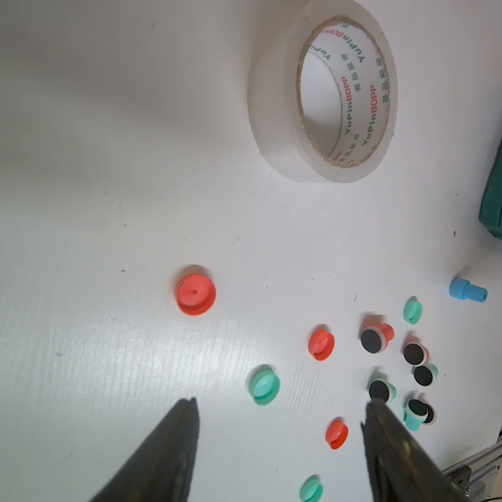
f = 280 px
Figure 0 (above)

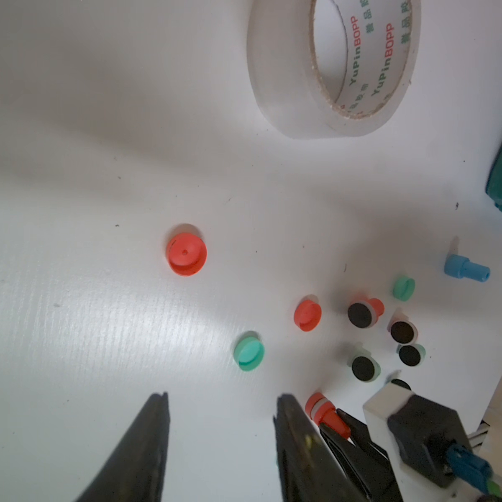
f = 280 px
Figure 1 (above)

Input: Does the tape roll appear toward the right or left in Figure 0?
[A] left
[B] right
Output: B
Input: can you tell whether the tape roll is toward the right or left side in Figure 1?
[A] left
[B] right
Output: B
